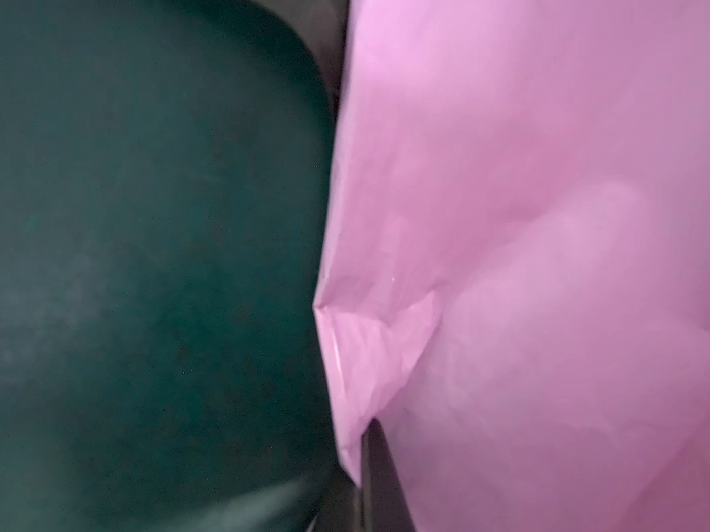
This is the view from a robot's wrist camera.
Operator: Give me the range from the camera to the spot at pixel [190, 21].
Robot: approx. 55 millimetres
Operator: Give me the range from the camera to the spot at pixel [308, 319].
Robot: approx. 83 millimetres
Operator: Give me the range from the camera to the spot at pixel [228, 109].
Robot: approx. 61 millimetres
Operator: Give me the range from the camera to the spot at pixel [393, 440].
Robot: approx. 108 millimetres
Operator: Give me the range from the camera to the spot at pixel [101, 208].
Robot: approx. 58 millimetres
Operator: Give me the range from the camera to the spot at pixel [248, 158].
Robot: approx. 65 millimetres
